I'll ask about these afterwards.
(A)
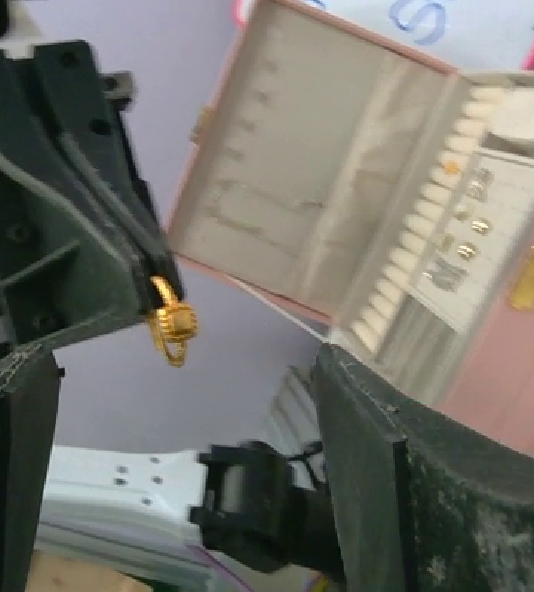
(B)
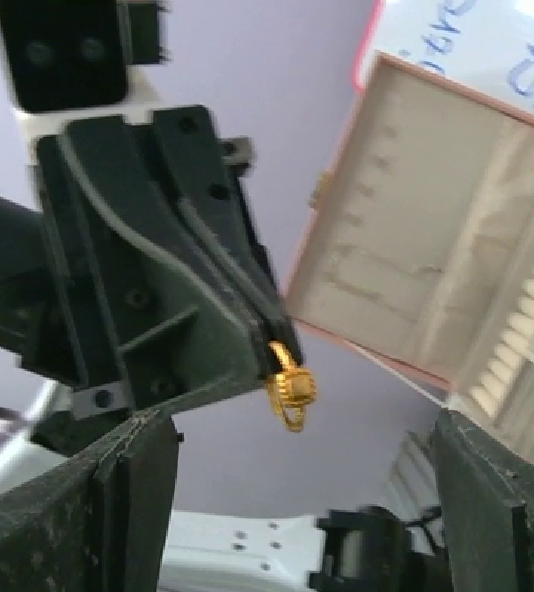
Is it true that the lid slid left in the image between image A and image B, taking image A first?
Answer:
No
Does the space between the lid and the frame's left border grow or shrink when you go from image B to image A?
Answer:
Shrink
